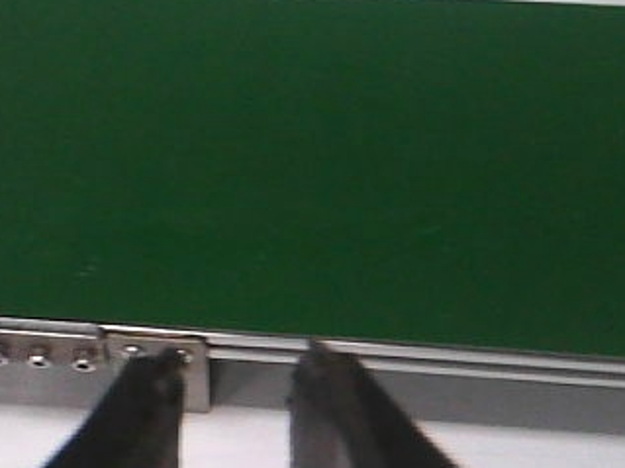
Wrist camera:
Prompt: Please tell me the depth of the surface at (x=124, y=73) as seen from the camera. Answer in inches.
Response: around 14.2 in

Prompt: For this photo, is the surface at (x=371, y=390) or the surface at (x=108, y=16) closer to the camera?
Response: the surface at (x=371, y=390)

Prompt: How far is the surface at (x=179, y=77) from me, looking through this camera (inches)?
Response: around 14.3 in

